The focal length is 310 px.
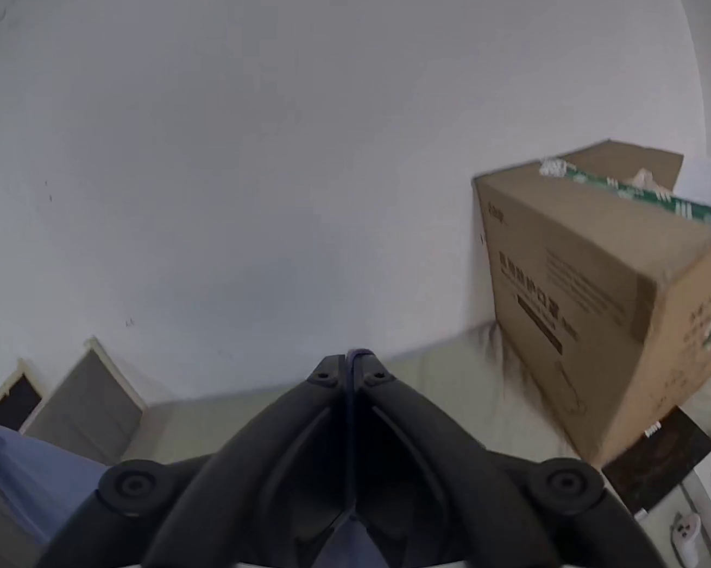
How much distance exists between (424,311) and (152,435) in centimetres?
113.2

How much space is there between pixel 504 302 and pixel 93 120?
4.386 ft

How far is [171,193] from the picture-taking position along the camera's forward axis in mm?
731

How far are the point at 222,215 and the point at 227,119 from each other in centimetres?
25.9

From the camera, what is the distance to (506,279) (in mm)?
765

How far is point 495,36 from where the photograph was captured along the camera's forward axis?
0.561 metres

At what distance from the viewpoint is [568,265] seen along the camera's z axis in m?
0.447

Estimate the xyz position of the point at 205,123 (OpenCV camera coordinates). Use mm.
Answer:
(-387, -395, 648)

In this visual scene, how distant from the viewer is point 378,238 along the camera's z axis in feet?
2.733

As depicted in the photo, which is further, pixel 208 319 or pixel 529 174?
pixel 208 319

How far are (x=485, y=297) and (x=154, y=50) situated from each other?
1.232 meters

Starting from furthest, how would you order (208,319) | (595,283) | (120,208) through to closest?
(208,319) > (120,208) > (595,283)

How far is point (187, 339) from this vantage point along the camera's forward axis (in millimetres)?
964

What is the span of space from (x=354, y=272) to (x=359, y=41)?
0.616 metres

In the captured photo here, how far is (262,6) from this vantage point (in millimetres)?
507

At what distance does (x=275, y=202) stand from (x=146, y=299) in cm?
57.8

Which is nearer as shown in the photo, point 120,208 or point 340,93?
point 340,93

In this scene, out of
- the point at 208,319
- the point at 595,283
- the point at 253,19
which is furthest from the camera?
the point at 208,319

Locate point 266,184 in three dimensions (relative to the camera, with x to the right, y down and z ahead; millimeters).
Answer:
(-229, -251, 741)

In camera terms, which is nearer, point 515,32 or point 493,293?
point 515,32

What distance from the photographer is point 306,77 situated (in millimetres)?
612

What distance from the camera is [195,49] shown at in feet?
1.790

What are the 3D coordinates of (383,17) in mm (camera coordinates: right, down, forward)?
(74, -625, 541)
